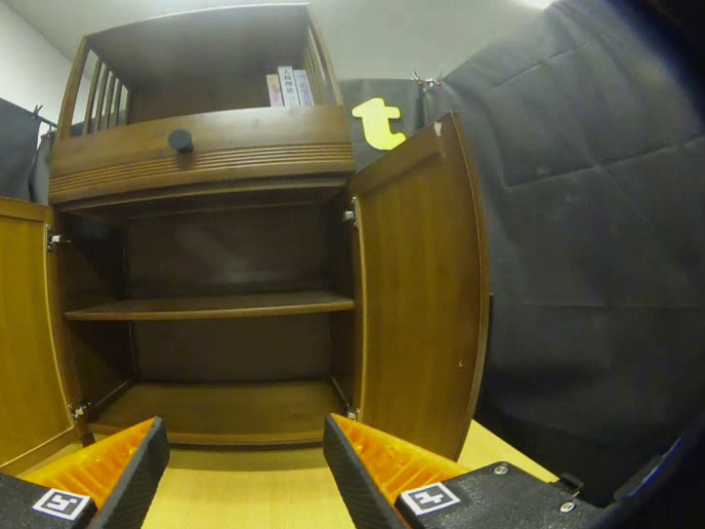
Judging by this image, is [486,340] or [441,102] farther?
[441,102]

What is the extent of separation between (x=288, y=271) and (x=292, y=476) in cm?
55.7

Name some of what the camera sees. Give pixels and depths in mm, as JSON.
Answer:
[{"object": "shoe cabinet", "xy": [199, 173], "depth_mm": 454}]

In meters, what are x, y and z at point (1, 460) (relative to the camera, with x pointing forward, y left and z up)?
(0.175, 0.462, -0.340)

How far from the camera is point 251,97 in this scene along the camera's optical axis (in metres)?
0.79

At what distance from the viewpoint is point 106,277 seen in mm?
602

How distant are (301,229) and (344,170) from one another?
1.143 ft

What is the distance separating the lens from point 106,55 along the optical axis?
50.9 cm

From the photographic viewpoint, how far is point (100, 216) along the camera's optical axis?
538 mm

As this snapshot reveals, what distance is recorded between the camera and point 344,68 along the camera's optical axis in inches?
53.75

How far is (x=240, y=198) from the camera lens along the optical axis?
56.4cm

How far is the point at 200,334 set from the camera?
31.79 inches

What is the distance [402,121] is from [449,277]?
4.247 ft

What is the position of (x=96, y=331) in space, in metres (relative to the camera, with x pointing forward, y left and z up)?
(0.535, 0.536, -0.169)

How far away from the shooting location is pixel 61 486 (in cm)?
4.9

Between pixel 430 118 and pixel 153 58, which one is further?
pixel 430 118

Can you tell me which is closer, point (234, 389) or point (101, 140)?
point (101, 140)

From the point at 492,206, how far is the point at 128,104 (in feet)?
3.92
